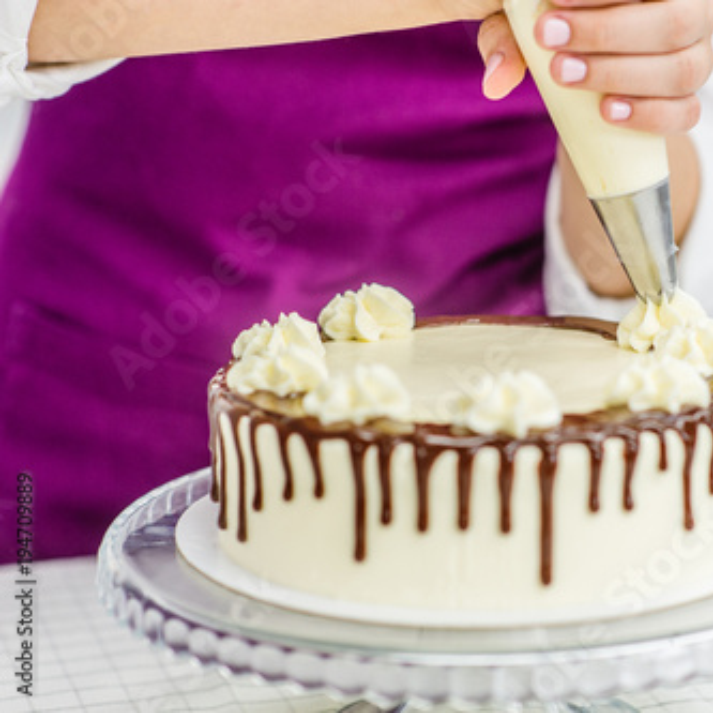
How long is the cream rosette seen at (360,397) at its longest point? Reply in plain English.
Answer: Roughly 4.0 centimeters.
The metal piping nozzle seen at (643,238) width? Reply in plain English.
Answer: I'd estimate 2.5 centimeters.
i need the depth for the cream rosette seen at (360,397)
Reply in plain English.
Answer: 78.8 centimeters, roughly.
